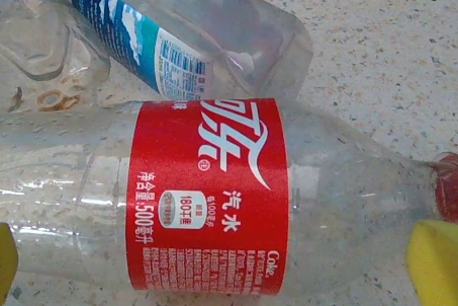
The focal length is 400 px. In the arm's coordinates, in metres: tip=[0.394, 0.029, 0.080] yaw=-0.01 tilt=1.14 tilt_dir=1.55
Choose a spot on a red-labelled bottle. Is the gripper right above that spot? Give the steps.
Red-labelled bottle: at (202, 194)
Going straight down, the gripper lands at: (207, 267)
Gap right in the image ≈ -0.002 m
Gap up in the image ≈ 0.016 m
Image right, in the arm's axes = (cos(yaw), sin(yaw)) = (cos(-0.01), sin(-0.01)) = (1.000, -0.010)
Image up, in the arm's axes = (-sin(yaw), cos(yaw)) = (0.010, 1.000)
Move = gap right × image right + gap up × image up = -0.002 × (1.000, -0.010) + 0.016 × (0.010, 1.000) = (-0.002, 0.016) m
Target = tip + move = (0.394, 0.029) + (-0.002, 0.016) = (0.392, 0.045) m
Distance to move = √((-0.002)² + 0.016²) = 0.016 m
Lined up (within 0.02 m)? 0.016 < 0.02, so yes
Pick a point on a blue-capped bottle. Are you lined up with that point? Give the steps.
Blue-capped bottle: at (182, 29)
Going straight down, the gripper lands at: (207, 267)
Gap right in the image ≈ -0.010 m
Gap up in the image ≈ 0.090 m
Image right, in the arm's axes = (cos(yaw), sin(yaw)) = (cos(-0.01), sin(-0.01)) = (1.000, -0.010)
Image up, in the arm's axes = (-sin(yaw), cos(yaw)) = (0.010, 1.000)
Move = gap right × image right + gap up × image up = -0.010 × (1.000, -0.010) + 0.090 × (0.010, 1.000) = (-0.009, 0.090) m
Target = tip + move = (0.394, 0.029) + (-0.009, 0.090) = (0.385, 0.119) m
Distance to move = √((-0.009)² + 0.090²) = 0.090 m
Lined up (within 0.02 m)? 0.090 ≥ 0.02, so no
